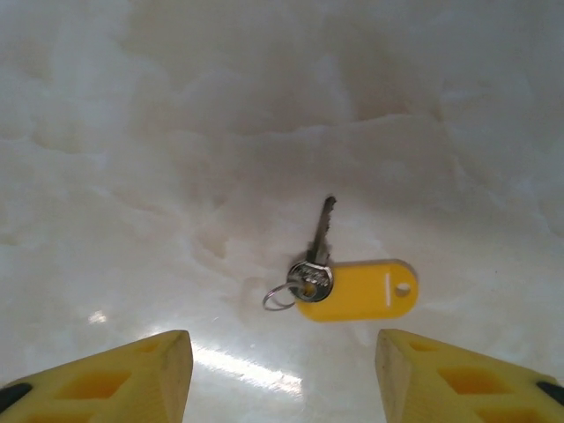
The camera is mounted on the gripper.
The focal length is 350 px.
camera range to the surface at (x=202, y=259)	140 mm.
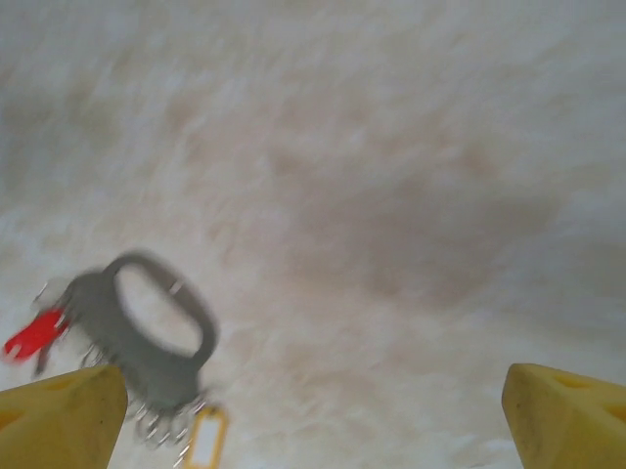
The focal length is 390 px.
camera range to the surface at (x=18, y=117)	416 mm.
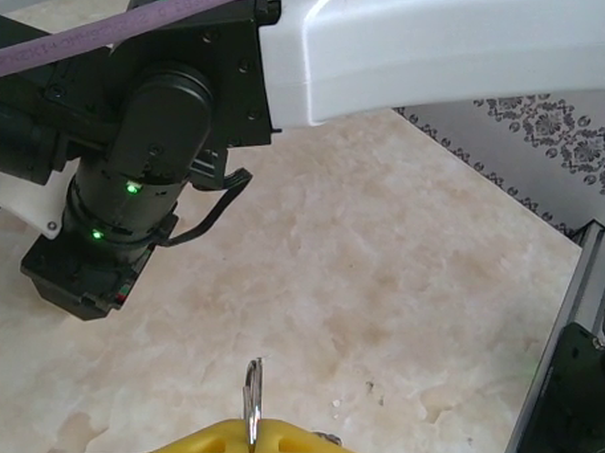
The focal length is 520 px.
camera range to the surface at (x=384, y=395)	461 mm.
